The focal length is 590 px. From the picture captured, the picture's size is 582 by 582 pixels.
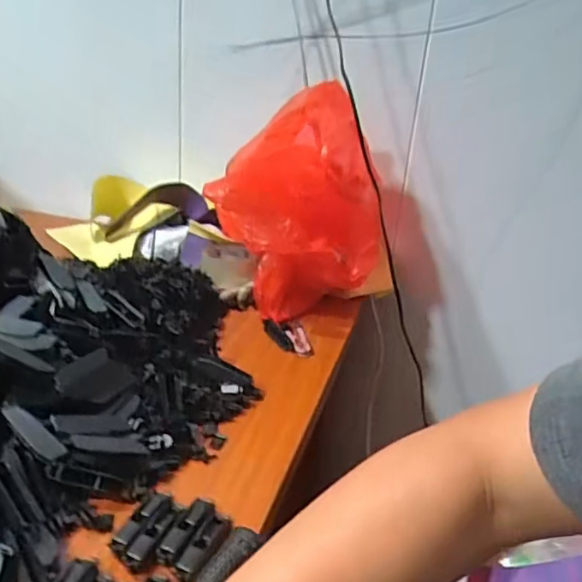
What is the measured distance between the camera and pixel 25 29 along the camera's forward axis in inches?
40.75

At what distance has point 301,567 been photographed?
0.293m

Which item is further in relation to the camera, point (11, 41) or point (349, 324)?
point (11, 41)

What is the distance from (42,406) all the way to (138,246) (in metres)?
0.487

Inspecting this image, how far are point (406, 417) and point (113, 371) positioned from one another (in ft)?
1.792

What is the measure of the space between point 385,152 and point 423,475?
0.753m

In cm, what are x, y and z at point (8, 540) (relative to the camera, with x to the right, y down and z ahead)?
(-21.3, 18.9, 44.6)

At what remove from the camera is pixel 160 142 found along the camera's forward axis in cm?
123.6

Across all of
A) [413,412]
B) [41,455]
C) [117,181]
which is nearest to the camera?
[41,455]

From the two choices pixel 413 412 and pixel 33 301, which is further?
pixel 413 412

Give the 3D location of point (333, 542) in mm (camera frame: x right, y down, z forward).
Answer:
(21, 125, 294)

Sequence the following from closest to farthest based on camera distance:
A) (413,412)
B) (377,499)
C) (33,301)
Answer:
1. (377,499)
2. (33,301)
3. (413,412)

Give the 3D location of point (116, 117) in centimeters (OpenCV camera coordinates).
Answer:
(-35.6, -35.5, 120.7)

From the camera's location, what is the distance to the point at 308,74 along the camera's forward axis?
0.876m

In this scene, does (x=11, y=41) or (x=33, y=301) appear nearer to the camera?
(x=33, y=301)

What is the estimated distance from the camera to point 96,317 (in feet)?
2.237

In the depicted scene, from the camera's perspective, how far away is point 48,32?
102.0cm

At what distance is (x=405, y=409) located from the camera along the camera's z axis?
0.980 m

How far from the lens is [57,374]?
1.852 feet

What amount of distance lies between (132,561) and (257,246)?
0.408 meters

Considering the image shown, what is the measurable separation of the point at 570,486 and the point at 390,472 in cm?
8.8

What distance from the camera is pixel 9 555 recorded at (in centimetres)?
42.4

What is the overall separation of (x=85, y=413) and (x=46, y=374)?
55mm
